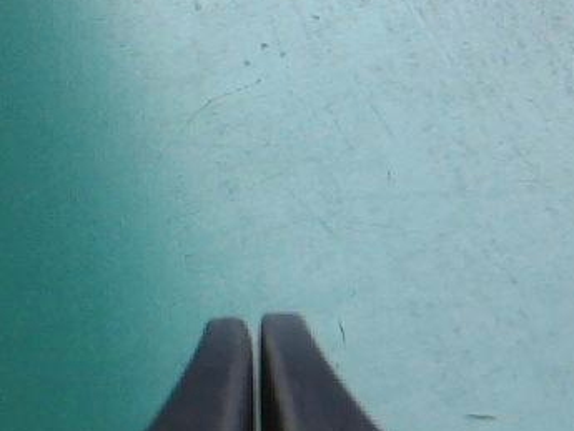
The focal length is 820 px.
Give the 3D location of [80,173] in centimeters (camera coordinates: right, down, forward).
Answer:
(-8.5, -1.7, 33.5)

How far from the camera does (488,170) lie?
0.324 m

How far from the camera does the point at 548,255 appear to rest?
30.1 cm

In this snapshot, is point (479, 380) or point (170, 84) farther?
point (170, 84)

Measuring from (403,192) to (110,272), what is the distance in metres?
0.116

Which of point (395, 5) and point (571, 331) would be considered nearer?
point (571, 331)

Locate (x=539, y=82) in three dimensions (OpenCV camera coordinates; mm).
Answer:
(106, -56, 349)

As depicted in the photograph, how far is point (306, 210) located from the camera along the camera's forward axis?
31.8 centimetres

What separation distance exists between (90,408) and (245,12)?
202 millimetres

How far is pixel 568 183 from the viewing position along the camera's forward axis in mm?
318

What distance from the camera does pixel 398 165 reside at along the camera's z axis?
32.8cm

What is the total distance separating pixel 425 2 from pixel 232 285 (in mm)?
173

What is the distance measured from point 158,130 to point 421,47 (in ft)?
0.403

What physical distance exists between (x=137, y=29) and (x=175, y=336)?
166 mm

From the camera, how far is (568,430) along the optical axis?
0.868 ft

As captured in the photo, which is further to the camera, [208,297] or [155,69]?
[155,69]

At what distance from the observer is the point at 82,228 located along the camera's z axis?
319 millimetres

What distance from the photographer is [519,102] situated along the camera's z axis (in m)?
0.344

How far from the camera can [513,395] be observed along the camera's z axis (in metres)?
0.272

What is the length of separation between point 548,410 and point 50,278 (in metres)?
0.178

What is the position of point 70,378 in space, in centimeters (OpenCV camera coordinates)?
(-7.4, 5.6, 28.3)
